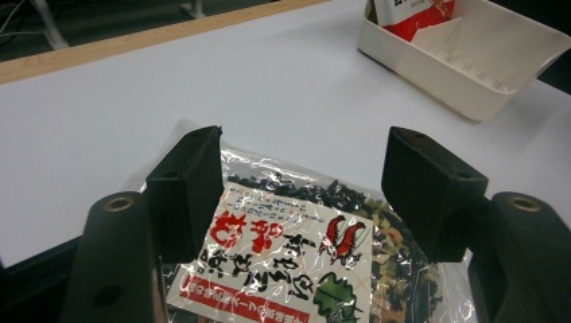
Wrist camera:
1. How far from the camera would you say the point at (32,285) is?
Approx. 6.0 cm
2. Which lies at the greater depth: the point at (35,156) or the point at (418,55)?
The point at (418,55)
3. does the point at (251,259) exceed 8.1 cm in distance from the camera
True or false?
True
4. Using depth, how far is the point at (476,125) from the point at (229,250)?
Approx. 34.8 cm
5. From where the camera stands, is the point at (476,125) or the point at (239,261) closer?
The point at (239,261)
